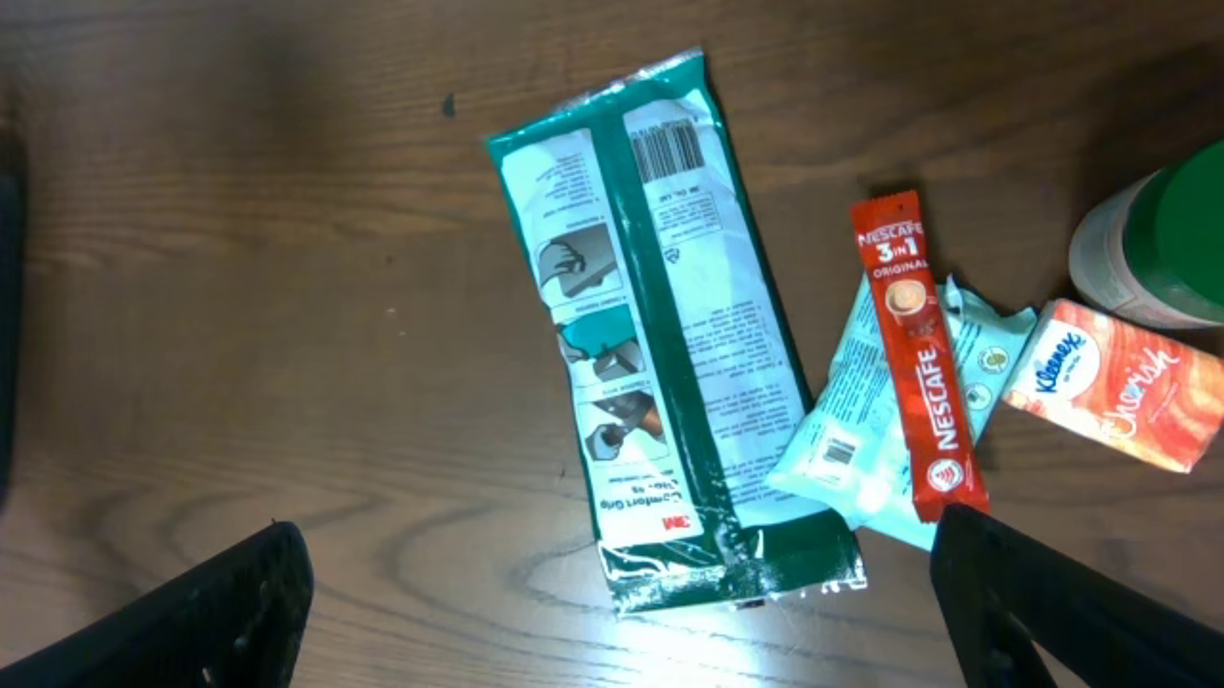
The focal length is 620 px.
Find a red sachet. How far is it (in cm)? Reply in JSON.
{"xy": [890, 236], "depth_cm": 29.6}
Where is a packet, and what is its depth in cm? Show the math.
Pixel: (622, 188)
Endpoints: (586, 95), (743, 599)
Apparent size = √((743 - 586)² + (599 - 95)²) = 528 px
Actual size ≈ 30.1 cm
Distance = focal length × actual size / apparent size = 620 × 30.1 / 528 = 35.3 cm
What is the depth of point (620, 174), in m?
0.349
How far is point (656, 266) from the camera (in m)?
0.343
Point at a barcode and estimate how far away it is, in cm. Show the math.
Pixel: (664, 144)
Endpoints: (635, 158), (697, 141)
Apparent size = √((697 - 635)² + (158 - 141)²) = 64 px
Actual size ≈ 3.6 cm
Distance = focal length × actual size / apparent size = 620 × 3.6 / 64 = 34.9 cm
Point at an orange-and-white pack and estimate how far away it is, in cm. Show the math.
Pixel: (1106, 379)
Endpoints: (1100, 440), (1145, 331)
Apparent size = √((1145 - 1100)² + (440 - 331)²) = 118 px
Actual size ≈ 5.1 cm
Distance = focal length × actual size / apparent size = 620 × 5.1 / 118 = 26.8 cm
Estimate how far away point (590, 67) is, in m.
0.382
